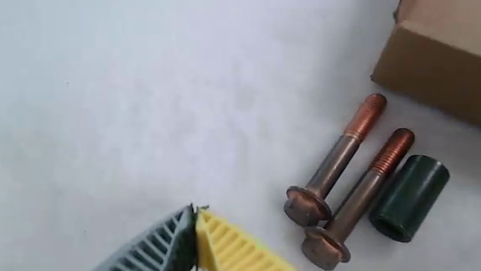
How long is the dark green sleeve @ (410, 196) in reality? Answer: close to 37 mm
